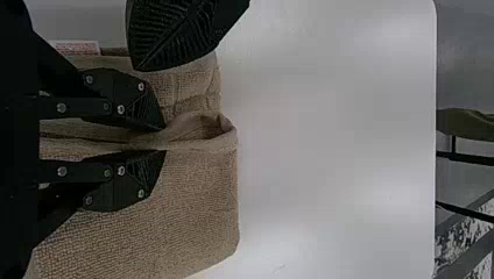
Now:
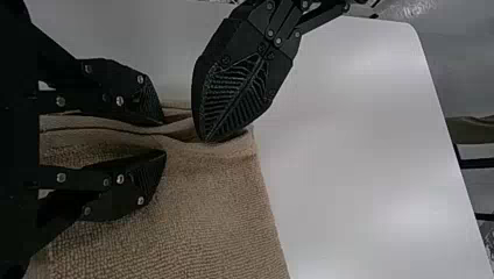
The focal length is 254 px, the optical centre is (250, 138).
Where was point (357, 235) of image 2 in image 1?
[302, 213]
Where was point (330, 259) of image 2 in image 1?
[267, 231]
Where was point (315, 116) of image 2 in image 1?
[284, 85]
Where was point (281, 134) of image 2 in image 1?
[239, 98]
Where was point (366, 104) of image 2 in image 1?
[350, 81]
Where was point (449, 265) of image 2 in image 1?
[392, 252]
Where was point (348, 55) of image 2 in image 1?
[344, 21]
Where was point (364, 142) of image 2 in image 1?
[336, 122]
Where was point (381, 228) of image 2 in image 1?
[331, 210]
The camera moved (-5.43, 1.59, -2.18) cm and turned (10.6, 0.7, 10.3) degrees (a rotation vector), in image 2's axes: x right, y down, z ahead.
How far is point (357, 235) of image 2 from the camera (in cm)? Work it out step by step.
Same point in image 1: (302, 213)
Lens distortion: small
Without the rotation = (302, 213) rotated by (-10.6, -0.7, -10.3) degrees = (320, 256)
Shift in x = 320 - 357 = -37 px
Pixels from centre = 320 - 250 = 70 px
Depth = (focal length * move right - pixels from centre * move ahead) / shift = (254 * (-5.43) - 70 * (-2.18)) / (-37) = (-1379.22 - (-152.6)) / (-37) = -1226.62 / (-37) = 33.2 cm
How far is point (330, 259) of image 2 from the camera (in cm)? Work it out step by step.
Same point in image 1: (267, 231)
Lens distortion: small
Without the rotation = (267, 231) rotated by (-10.6, -0.7, -10.3) degrees = (288, 284)
Shift in x = 288 - 330 = -42 px
Pixels from centre = 288 - 250 = 38 px
Depth = (focal length * move right - pixels from centre * move ahead) / shift = (254 * (-5.43) - 38 * (-2.18)) / (-42) = (-1379.22 - (-82.84)) / (-42) = -1296.38 / (-42) = 30.9 cm
